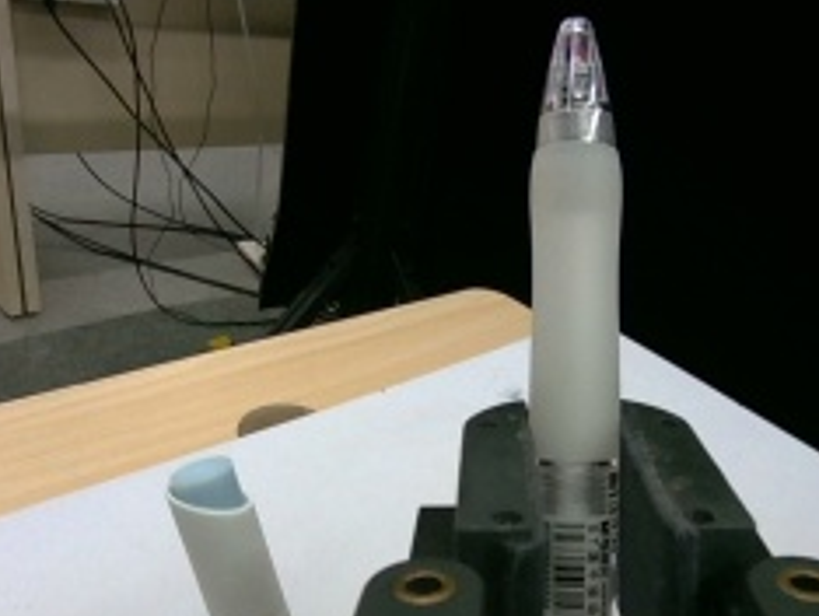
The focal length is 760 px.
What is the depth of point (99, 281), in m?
1.79
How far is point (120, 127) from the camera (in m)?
1.59
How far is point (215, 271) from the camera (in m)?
1.93
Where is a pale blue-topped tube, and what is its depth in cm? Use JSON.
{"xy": [236, 579], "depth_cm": 12.8}
